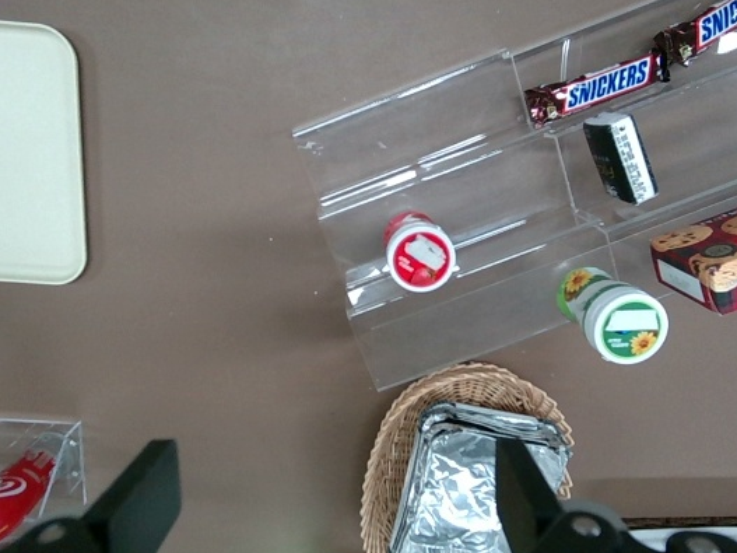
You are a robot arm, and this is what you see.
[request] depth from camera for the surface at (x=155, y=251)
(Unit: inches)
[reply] 23.6
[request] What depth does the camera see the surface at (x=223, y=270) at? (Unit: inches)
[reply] 23.8
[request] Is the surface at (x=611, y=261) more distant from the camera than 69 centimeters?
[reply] No.
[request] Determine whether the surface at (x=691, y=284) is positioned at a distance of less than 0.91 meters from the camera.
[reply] Yes.
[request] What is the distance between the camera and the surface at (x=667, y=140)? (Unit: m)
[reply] 0.563
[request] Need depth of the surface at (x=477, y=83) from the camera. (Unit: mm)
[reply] 546
